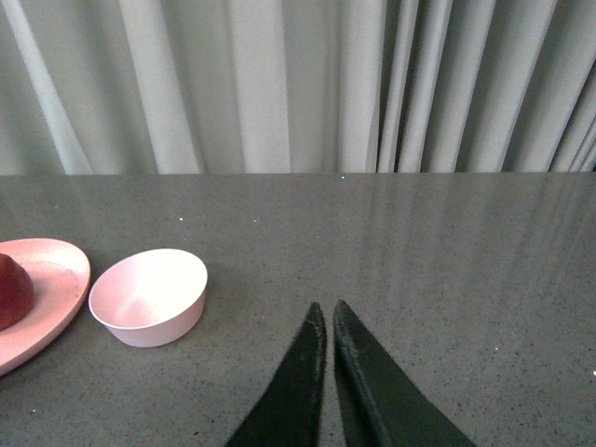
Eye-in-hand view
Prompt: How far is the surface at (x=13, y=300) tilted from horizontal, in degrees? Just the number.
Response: 83

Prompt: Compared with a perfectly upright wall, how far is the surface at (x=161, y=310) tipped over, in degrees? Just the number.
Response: 86

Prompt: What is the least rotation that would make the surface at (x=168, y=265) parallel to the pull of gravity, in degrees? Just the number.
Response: 27

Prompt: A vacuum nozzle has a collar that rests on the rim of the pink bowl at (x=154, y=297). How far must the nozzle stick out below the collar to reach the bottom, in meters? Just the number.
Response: 0.038

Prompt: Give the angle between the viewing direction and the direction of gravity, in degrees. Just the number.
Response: 58

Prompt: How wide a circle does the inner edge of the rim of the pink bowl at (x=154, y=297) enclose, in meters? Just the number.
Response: 0.115

